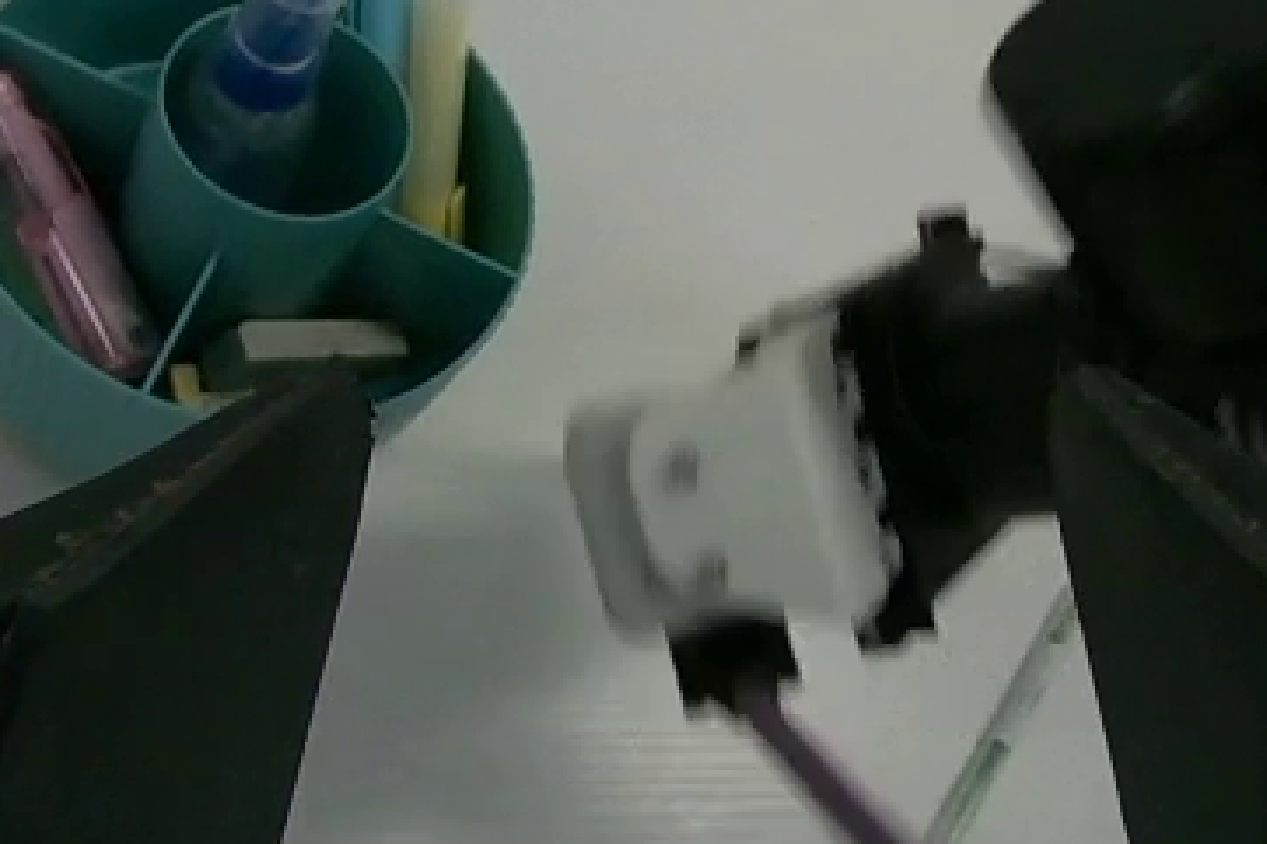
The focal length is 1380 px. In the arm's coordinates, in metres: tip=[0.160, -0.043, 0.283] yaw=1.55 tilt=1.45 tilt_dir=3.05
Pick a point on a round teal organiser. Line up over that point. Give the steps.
Round teal organiser: pixel (103, 29)
Spot straight below the gripper: (192, 805)
Gap right in the picture ≈ -0.074 m
Gap up in the picture ≈ 0.187 m
Picture right, in the arm's axes = (cos(yaw), sin(yaw)) = (cos(1.55), sin(1.55)) = (0.021, 1.000)
Picture up, in the arm's axes = (-sin(yaw), cos(yaw)) = (-1.000, 0.021)
Move = gap right * picture right + gap up * picture up = -0.074 * (0.021, 1.000) + 0.187 * (-1.000, 0.021) = (-0.189, -0.070) m
Goal = tip + move = (0.160, -0.043) + (-0.189, -0.070) = (-0.029, -0.113) m
Length of the move = sqrt((-0.189)^2 + (-0.070)^2) = 0.202 m
Already lined up (within 0.02 m)? 0.202 >= 0.02, so no
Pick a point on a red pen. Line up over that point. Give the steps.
Red pen: pixel (89, 292)
Spot straight below the gripper: (192, 805)
Gap right in the picture ≈ -0.059 m
Gap up in the picture ≈ 0.105 m
Picture right, in the arm's axes = (cos(yaw), sin(yaw)) = (cos(1.55), sin(1.55)) = (0.021, 1.000)
Picture up, in the arm's axes = (-sin(yaw), cos(yaw)) = (-1.000, 0.021)
Move = gap right * picture right + gap up * picture up = -0.059 * (0.021, 1.000) + 0.105 * (-1.000, 0.021) = (-0.106, -0.057) m
Goal = tip + move = (0.160, -0.043) + (-0.106, -0.057) = (0.054, -0.100) m
Length of the move = sqrt((-0.106)^2 + (-0.057)^2) = 0.120 m
Already lined up (within 0.02 m)? 0.120 >= 0.02, so no
